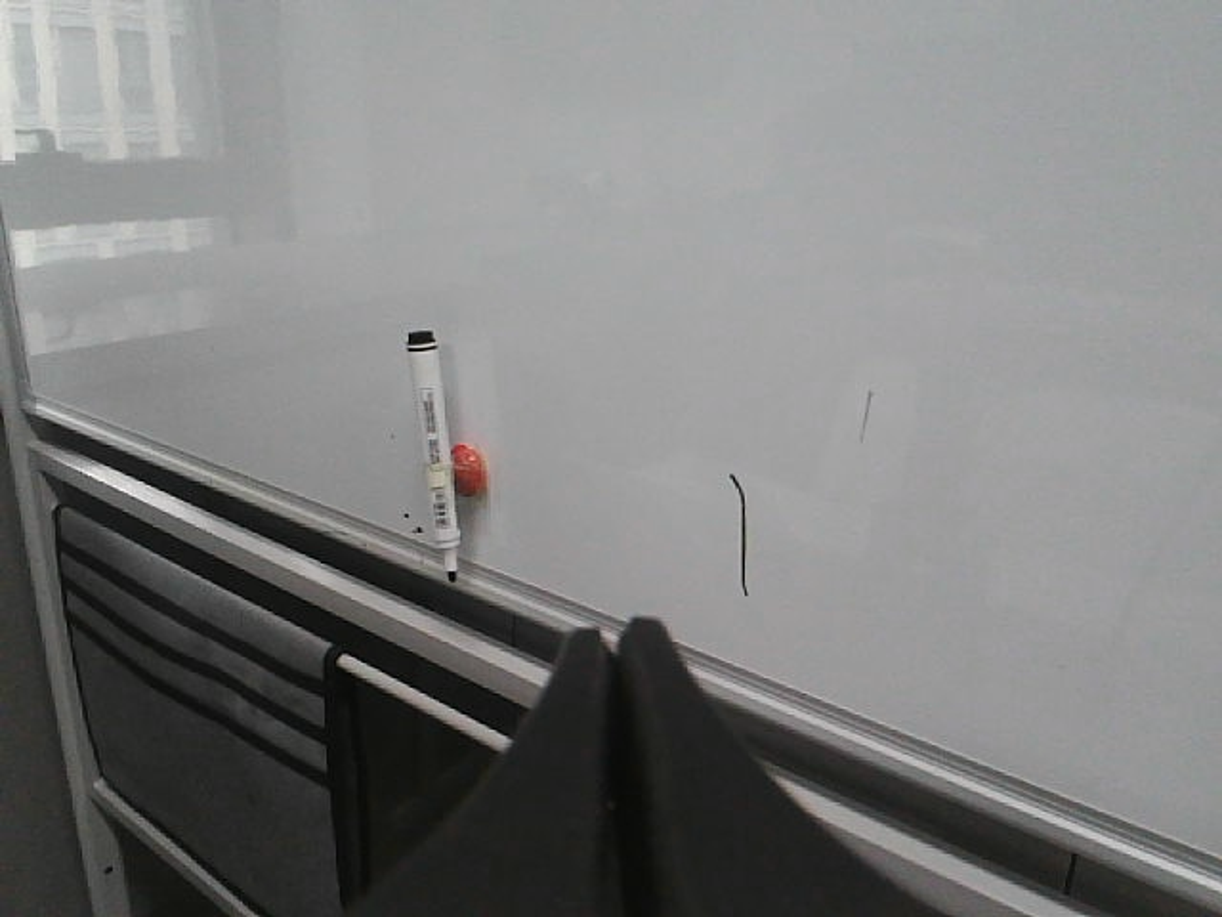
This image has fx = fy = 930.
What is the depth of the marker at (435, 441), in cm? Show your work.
Real size: about 13.6 cm
Edges: (419, 330), (455, 580)
Size in the image = sqrt((455 - 419)^2 + (580 - 330)^2) = 253 px
Distance from the camera = focal length * real size / size in the image = 930 * 13.6 / 253 = 50.0 cm
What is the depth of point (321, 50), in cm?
48.9
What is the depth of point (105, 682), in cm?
82.4
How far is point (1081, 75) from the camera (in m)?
0.289
